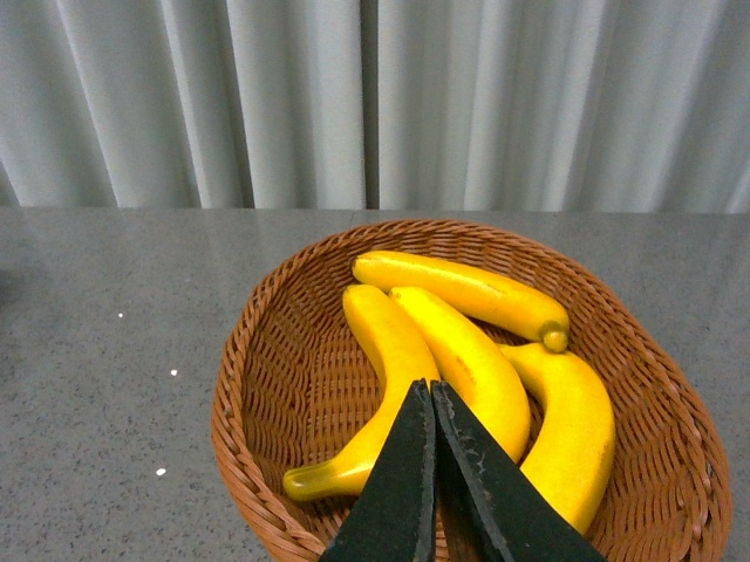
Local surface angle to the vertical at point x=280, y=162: 2°
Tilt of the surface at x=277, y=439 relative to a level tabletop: 57°
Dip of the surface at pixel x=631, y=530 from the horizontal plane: 55°
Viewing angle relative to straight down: 59°
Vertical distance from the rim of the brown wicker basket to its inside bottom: 5.9 cm
